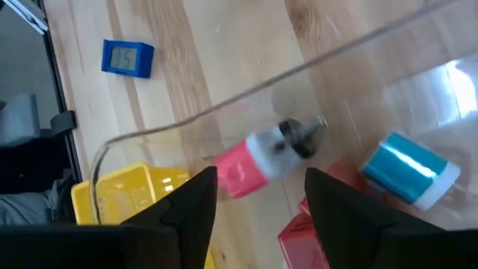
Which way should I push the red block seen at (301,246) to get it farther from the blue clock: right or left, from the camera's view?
Right.
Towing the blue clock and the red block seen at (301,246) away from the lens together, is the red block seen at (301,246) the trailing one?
Yes.
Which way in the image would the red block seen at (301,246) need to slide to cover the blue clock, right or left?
Left.
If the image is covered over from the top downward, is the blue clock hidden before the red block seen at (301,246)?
Yes.
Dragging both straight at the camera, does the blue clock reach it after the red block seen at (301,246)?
Yes.
